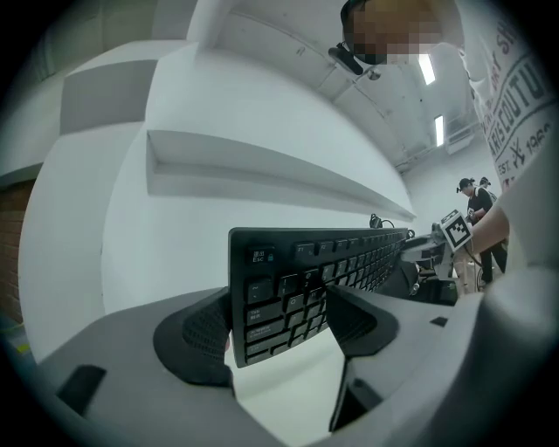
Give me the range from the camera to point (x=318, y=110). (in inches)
34.0 in.

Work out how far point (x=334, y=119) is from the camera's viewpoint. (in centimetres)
100.6 cm.

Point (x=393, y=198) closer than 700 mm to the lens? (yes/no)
No.

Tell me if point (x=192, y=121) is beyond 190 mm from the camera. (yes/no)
Yes.

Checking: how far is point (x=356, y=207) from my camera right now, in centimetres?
102.4 cm.

